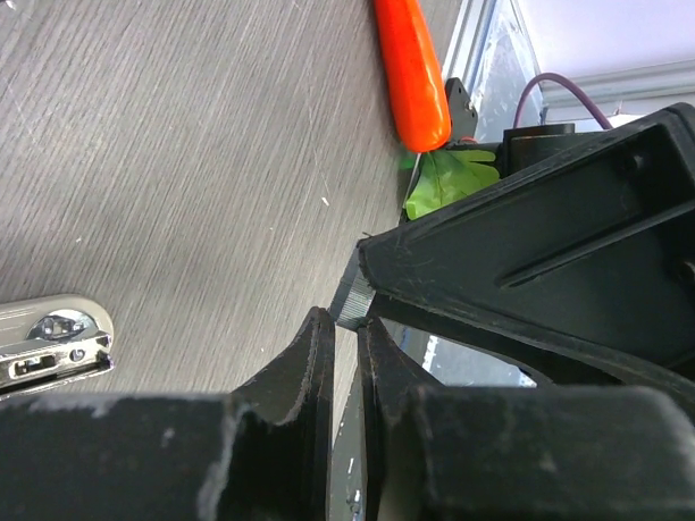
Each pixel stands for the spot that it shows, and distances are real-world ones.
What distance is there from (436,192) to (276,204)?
17.4 centimetres

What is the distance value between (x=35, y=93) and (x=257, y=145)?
11.4 centimetres

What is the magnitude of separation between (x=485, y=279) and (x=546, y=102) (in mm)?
700

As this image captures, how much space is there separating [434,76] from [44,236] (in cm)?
28.9

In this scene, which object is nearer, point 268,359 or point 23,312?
point 23,312

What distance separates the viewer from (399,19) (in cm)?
33.4

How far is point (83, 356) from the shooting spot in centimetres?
17.1

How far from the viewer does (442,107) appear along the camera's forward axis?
0.359 meters

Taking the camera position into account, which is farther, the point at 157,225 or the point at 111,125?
the point at 157,225

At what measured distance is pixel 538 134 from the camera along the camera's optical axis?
34.3 cm

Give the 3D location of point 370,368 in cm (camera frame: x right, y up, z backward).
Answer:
(0.5, -2.2, -9.1)

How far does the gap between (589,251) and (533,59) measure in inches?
25.50

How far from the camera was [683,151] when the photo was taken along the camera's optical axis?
0.103 meters

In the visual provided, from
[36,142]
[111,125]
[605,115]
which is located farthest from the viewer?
[605,115]

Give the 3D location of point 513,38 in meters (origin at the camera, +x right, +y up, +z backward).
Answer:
(0.219, 0.293, -0.579)

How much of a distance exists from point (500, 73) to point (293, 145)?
0.384 meters

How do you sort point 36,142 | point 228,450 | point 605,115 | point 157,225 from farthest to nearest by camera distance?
point 605,115
point 157,225
point 36,142
point 228,450

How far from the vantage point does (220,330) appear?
25.6cm

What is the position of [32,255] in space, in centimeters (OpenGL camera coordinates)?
(-12.7, 0.2, -18.0)

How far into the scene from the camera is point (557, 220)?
113mm

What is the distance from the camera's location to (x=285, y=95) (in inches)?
11.01

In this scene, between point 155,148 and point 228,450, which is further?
point 155,148

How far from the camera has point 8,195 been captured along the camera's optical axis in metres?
0.172
